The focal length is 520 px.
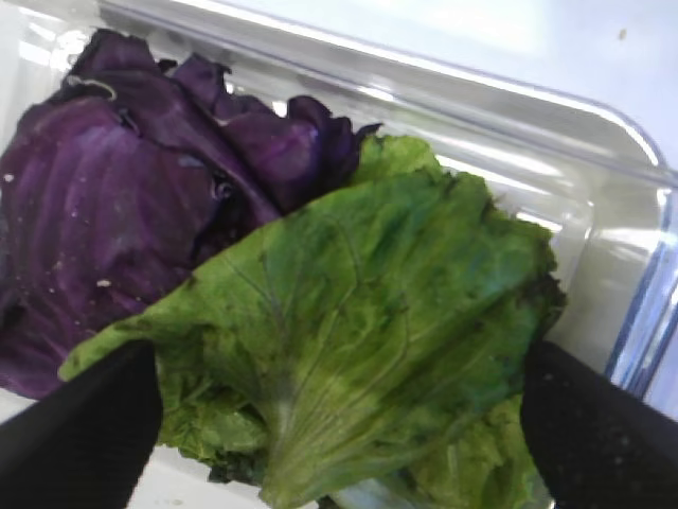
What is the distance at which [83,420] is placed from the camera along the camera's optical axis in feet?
0.288

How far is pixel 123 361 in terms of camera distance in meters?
0.104

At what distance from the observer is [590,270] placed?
15.5 centimetres

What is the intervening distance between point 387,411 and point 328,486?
29mm

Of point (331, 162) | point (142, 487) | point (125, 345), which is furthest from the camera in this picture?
point (142, 487)

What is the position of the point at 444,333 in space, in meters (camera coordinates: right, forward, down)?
(0.026, 0.129, 0.024)

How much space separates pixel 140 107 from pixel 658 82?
0.471ft

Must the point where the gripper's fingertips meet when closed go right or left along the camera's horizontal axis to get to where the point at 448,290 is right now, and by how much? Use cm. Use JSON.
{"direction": "right", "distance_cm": 2.6}

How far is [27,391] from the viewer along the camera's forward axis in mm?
169

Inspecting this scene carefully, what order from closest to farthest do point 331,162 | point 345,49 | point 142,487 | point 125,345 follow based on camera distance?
point 125,345 < point 331,162 < point 345,49 < point 142,487

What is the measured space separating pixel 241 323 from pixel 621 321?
4.42 inches

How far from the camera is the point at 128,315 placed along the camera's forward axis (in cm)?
13.5

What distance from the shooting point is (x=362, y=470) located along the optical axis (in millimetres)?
143

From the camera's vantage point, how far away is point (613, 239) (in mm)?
153

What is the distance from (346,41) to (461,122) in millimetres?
42

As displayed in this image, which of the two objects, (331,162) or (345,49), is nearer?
(331,162)

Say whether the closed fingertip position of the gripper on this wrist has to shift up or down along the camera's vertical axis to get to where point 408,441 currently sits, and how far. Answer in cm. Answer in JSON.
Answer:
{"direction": "down", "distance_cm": 2.2}

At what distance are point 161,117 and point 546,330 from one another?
11.4 centimetres

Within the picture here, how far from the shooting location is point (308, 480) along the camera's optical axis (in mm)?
142

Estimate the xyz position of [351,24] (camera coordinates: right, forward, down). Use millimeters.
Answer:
(3, 158, -65)

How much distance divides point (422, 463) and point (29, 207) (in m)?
0.131

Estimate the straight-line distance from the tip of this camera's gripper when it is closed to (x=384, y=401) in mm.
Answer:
22

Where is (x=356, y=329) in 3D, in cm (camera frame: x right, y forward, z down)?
(0.4, 13.0, 2.3)

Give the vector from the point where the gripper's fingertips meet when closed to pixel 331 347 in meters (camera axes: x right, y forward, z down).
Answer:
(-0.003, 0.013, -0.005)

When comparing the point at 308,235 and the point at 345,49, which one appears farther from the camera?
the point at 345,49

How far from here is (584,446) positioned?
0.305ft

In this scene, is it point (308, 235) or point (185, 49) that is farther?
point (185, 49)
